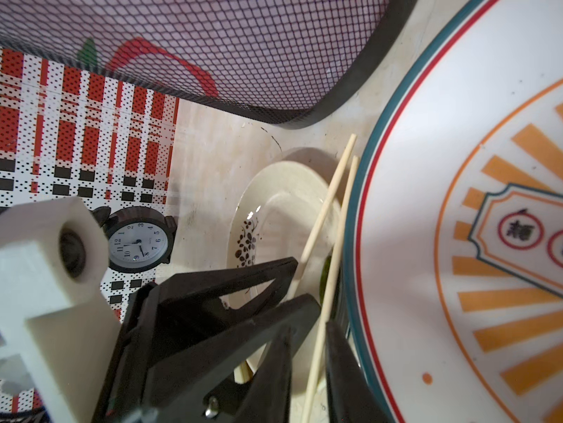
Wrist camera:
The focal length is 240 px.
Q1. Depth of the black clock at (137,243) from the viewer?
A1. roughly 0.437m

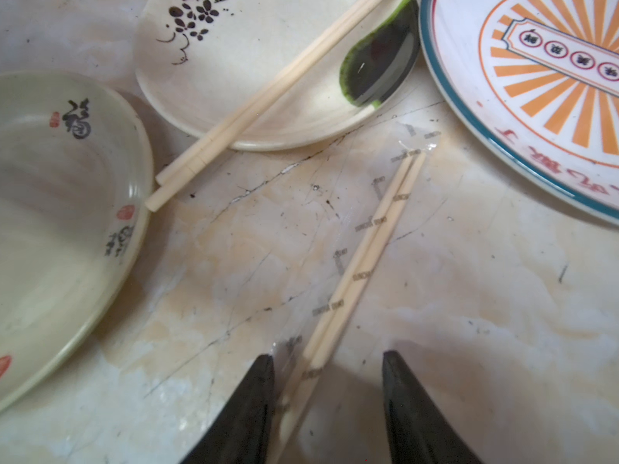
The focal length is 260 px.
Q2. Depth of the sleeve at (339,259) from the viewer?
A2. roughly 0.116m

